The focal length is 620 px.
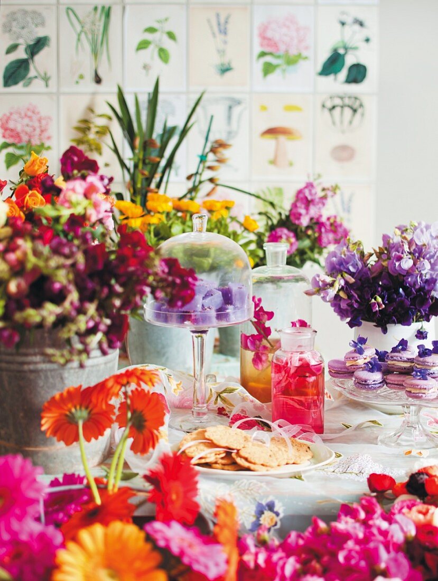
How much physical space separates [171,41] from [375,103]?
1066 millimetres

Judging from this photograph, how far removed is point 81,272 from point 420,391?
582 millimetres

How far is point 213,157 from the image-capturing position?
3.18 metres

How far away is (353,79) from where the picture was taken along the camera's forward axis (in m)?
3.07

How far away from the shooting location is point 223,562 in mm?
594

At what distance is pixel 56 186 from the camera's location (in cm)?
85

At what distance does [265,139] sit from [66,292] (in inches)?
101

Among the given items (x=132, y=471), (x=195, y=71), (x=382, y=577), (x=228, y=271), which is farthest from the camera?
(x=195, y=71)

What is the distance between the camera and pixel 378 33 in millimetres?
3053

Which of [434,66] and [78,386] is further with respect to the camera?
[434,66]

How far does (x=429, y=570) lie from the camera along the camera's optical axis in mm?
692

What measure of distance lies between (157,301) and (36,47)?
2433mm

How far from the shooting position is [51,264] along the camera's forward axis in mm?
663

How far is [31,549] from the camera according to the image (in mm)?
603

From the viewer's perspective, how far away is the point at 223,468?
0.90 m

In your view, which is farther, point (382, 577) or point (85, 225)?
point (85, 225)

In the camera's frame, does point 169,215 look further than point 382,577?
Yes

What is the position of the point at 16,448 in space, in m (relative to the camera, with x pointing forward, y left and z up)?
(0.85, 0.28, -0.22)

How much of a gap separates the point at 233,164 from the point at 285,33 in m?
0.68

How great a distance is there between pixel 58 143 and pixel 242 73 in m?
0.99

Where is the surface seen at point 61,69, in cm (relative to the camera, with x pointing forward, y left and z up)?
(305, 78, 109)

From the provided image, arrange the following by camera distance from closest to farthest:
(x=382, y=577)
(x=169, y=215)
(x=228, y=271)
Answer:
(x=382, y=577), (x=228, y=271), (x=169, y=215)

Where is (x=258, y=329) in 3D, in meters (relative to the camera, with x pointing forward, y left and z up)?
(1.26, -0.08, -0.08)
